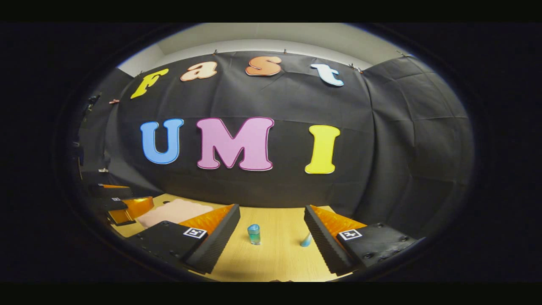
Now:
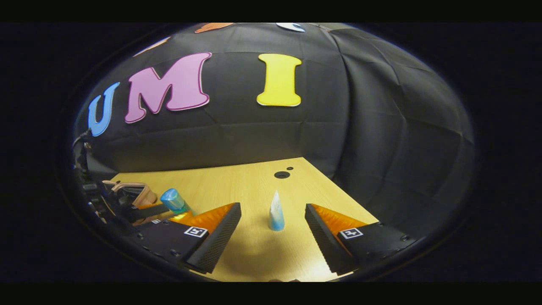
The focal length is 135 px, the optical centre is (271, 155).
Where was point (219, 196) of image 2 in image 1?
[270, 230]
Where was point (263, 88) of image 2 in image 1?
[310, 160]
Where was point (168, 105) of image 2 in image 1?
[240, 164]
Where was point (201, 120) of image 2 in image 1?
[264, 178]
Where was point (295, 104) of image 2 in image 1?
[330, 171]
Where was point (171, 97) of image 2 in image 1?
[243, 158]
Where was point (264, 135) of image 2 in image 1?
[306, 191]
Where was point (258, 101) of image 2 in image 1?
[305, 170]
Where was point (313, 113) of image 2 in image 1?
[342, 177]
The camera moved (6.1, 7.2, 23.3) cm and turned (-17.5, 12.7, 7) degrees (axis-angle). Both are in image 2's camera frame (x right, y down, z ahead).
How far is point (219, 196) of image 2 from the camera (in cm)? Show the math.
Same point in image 1: (270, 230)
Lens distortion: too large to triangulate
Depth ~ 35.4 cm
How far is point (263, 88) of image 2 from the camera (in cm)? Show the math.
Same point in image 1: (310, 160)
Lens distortion: too large to triangulate
Depth ~ 40.8 cm
